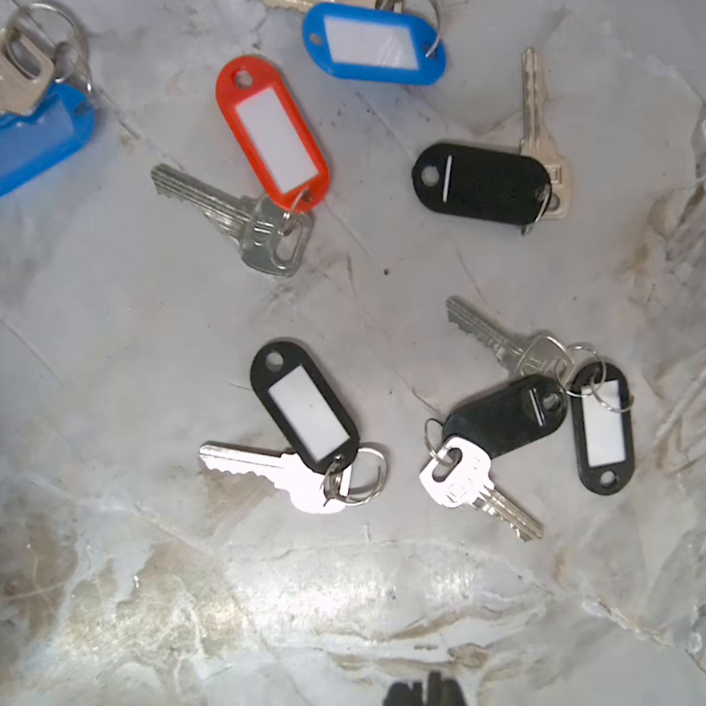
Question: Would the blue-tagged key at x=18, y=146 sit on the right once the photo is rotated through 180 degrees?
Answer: yes

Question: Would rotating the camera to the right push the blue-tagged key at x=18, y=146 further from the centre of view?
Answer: yes

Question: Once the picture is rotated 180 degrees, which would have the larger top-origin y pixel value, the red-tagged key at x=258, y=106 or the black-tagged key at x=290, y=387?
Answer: the red-tagged key

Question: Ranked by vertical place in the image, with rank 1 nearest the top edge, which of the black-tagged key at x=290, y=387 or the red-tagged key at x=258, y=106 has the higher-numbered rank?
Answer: the black-tagged key

